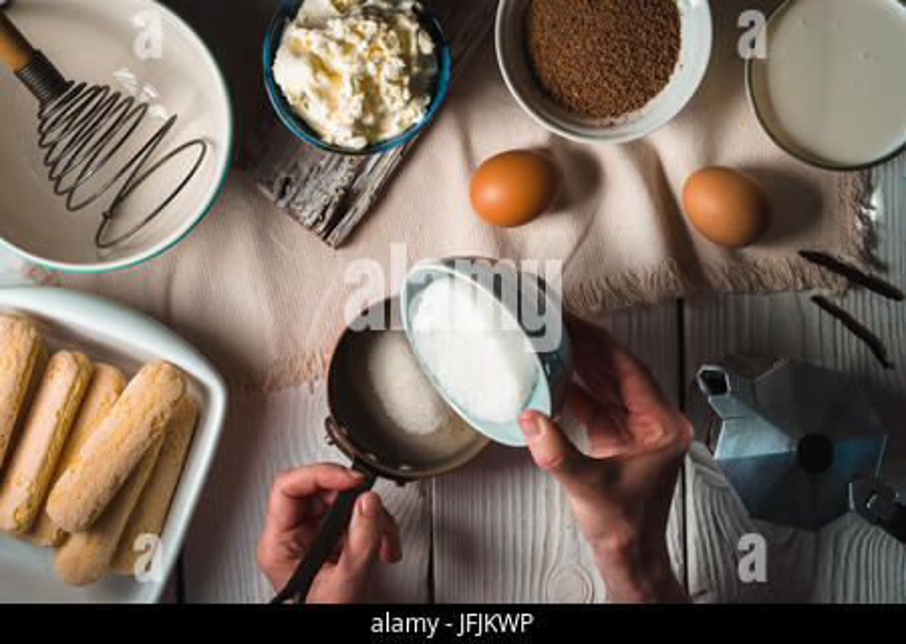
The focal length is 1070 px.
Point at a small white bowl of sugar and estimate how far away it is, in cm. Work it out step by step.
Location: (488, 341)
Edge pixels: (427, 262), (550, 415)
Size in the image = sqrt((550 - 427)^2 + (415 - 262)^2) = 196 px
Actual size: about 11.3 cm
Depth = focal length * actual size / size in the image = 1070 * 11.3 / 196 = 61.7 cm
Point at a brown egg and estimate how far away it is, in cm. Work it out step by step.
Location: (727, 206)
Edge pixels: (687, 182), (766, 230)
Size in the image = sqrt((766 - 687)^2 + (230 - 182)^2) = 92 px
Actual size: about 5.9 cm
Depth = focal length * actual size / size in the image = 1070 * 5.9 / 92 = 68.6 cm
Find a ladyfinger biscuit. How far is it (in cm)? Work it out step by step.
Location: (77, 439)
Edge pixels: (37, 544), (109, 365)
Size in the image = sqrt((109 - 37)^2 + (544 - 365)^2) = 193 px
Actual size: about 12.4 cm
Depth = focal length * actual size / size in the image = 1070 * 12.4 / 193 = 68.7 cm
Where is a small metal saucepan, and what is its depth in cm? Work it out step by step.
Location: (373, 439)
Edge pixels: (300, 600), (397, 298)
Size in the image = sqrt((397 - 300)^2 + (600 - 298)^2) = 317 px
Actual size: about 20.3 cm
Depth = focal length * actual size / size in the image = 1070 * 20.3 / 317 = 68.5 cm
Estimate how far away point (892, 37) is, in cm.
68.7
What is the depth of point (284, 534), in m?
0.70
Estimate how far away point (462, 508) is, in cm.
74.1
